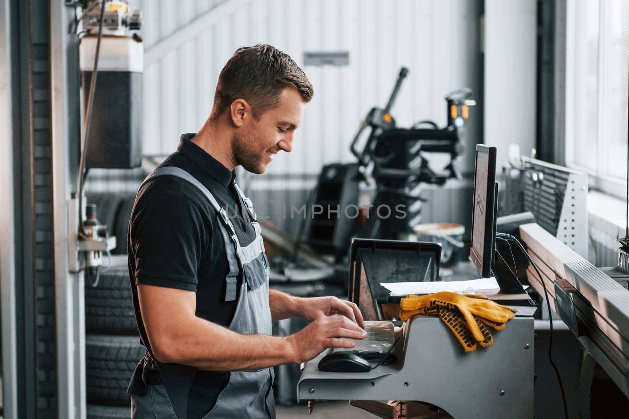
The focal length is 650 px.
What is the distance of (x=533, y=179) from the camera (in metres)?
3.48

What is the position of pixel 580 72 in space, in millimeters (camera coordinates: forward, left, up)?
(4234, -1743, 896)

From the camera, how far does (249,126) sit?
1427 mm

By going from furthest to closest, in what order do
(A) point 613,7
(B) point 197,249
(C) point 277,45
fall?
(C) point 277,45 > (A) point 613,7 > (B) point 197,249

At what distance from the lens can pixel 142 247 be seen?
126 centimetres

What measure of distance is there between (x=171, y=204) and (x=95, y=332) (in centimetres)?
189

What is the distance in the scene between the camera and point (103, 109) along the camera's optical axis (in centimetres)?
256

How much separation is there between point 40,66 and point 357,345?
173cm

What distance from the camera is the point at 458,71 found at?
529 centimetres

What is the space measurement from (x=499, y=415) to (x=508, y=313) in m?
0.22

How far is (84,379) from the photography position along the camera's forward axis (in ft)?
8.69

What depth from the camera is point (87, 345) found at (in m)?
2.86

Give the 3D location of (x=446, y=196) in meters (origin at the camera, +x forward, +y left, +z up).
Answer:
(5.38, -1.10, 0.11)

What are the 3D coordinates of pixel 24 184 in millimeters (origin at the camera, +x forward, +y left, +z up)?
(2506, 1126, 95)

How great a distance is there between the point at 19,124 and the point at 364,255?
144 centimetres

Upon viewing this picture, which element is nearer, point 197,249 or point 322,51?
point 197,249

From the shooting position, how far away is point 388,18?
526 cm

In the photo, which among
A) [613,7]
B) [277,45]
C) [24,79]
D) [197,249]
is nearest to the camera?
[197,249]

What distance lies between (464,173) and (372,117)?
128 cm

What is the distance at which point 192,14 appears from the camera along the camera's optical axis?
5.30 metres

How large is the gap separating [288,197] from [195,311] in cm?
413

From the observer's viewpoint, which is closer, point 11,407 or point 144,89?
point 11,407

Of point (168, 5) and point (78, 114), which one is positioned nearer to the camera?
point (78, 114)
